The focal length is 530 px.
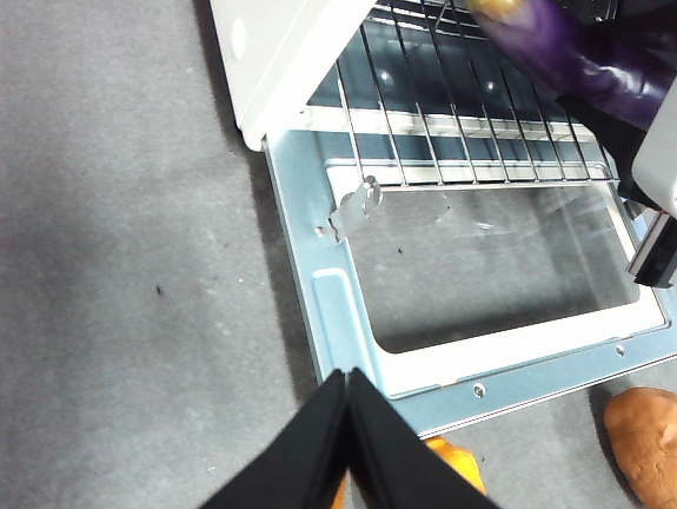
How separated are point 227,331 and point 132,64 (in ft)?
0.52

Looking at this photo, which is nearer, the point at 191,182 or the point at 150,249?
the point at 150,249

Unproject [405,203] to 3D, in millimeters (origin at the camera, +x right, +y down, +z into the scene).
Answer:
(45, -34, 353)

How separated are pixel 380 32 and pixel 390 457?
1.061 feet

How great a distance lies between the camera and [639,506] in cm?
35.5

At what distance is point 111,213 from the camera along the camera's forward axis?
0.26 metres

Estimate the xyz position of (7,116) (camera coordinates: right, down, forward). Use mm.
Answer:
(-157, -66, 259)

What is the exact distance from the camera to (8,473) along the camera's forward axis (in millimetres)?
211

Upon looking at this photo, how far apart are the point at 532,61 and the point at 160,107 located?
0.20 meters

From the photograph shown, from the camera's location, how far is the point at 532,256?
0.39 meters

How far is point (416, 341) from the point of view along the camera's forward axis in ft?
1.04

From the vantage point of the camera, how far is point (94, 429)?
0.23m

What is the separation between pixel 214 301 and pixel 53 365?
75mm

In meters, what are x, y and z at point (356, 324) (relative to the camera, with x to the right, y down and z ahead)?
(0.008, 0.034, 0.256)

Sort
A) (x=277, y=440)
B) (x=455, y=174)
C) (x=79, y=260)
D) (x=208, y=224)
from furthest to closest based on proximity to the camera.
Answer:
(x=455, y=174) → (x=208, y=224) → (x=79, y=260) → (x=277, y=440)

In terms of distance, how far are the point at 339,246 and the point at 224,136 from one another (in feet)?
0.33

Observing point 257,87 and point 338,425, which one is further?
point 257,87

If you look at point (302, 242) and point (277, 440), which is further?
point (302, 242)

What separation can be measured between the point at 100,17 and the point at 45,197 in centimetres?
11.5

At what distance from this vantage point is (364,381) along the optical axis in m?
0.11

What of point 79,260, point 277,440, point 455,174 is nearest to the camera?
point 277,440

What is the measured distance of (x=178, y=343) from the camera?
257mm

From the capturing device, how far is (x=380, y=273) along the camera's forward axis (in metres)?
0.32
